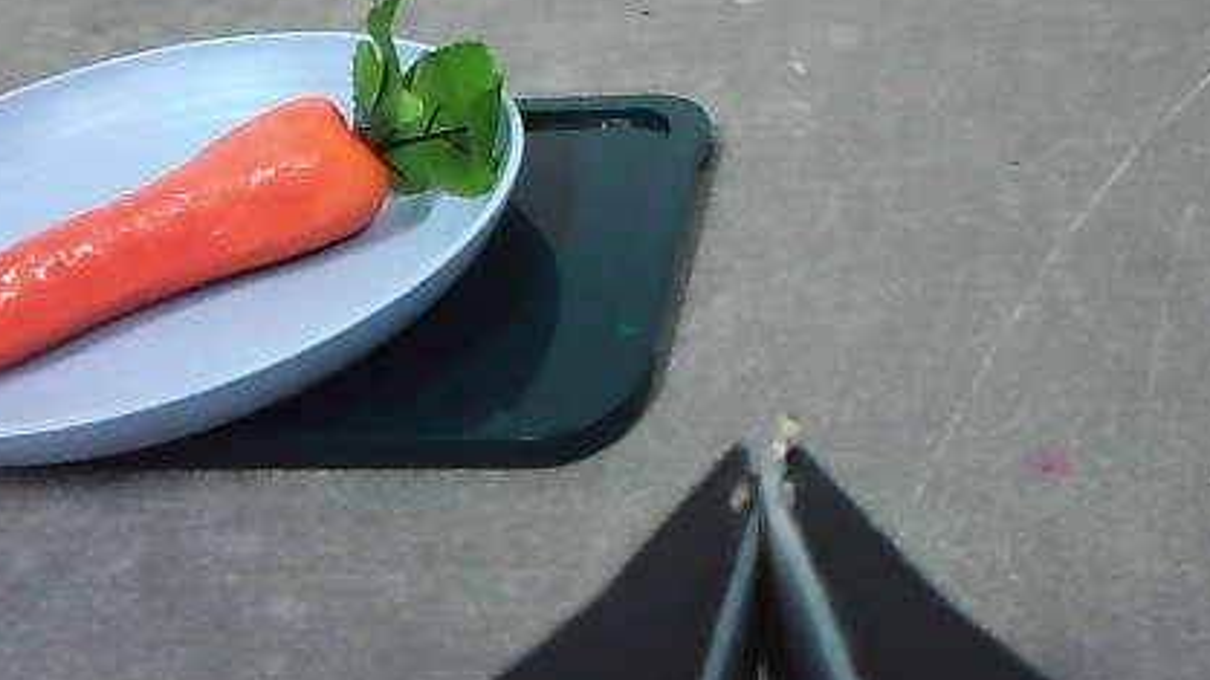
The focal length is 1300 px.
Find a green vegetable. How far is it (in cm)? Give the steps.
Location: (429, 117)
Edge pixels: (354, 87), (484, 46)
Span in pixels = √((484 − 354)² + (87 − 46)²) = 136 px
True span ≈ 3.9 cm
Distance from the camera = focal length × true span ÷ span in pixels = 1300 × 3.9 ÷ 136 = 37.3 cm
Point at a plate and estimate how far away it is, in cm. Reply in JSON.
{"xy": [56, 146], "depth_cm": 41.4}
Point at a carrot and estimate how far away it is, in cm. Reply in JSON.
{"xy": [293, 180], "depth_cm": 34.7}
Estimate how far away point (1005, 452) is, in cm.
29.5
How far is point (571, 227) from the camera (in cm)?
37.8
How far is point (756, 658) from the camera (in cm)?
11.3
